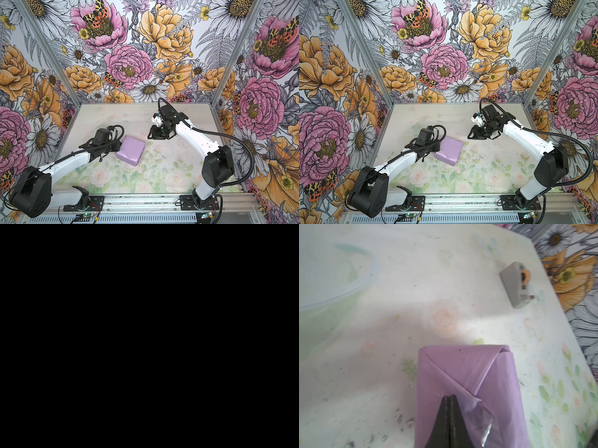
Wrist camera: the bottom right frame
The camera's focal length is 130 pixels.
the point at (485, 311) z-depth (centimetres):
31.1
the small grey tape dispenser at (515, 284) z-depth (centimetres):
35.0
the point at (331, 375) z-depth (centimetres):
15.8
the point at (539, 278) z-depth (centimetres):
50.5
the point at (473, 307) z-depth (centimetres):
29.7
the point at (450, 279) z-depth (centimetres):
28.8
